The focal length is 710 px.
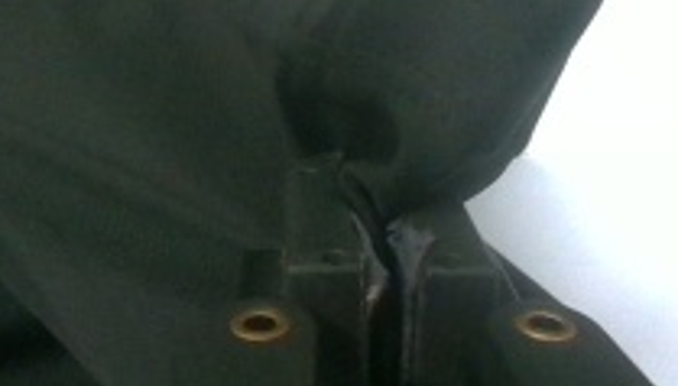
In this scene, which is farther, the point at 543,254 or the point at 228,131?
the point at 543,254

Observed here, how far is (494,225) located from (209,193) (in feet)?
0.298

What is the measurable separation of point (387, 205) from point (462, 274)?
0.064 feet

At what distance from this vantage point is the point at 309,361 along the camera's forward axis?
65 mm

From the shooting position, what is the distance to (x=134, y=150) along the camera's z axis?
0.123 m

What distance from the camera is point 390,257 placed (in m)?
0.087

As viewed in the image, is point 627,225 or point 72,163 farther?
point 627,225

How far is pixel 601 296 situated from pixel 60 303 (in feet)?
0.404

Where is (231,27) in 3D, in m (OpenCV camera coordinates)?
(-0.020, -0.031, 0.132)

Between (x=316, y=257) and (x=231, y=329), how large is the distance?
1.3 centimetres

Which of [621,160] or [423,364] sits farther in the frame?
[621,160]

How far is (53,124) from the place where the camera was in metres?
0.126

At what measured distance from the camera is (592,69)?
21.0cm

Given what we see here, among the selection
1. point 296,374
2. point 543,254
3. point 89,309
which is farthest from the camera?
point 543,254

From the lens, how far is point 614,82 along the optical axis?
208mm

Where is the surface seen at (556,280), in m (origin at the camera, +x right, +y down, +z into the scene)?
(0.053, 0.021, 0.176)

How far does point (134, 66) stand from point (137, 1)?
14 mm

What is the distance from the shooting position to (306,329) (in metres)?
0.070

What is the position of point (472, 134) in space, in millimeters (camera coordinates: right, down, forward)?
(18, -8, 98)

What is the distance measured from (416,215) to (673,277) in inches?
4.37

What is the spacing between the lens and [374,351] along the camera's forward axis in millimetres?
85

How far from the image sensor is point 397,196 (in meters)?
0.095

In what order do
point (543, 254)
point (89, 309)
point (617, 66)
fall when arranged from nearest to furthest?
point (89, 309) < point (543, 254) < point (617, 66)
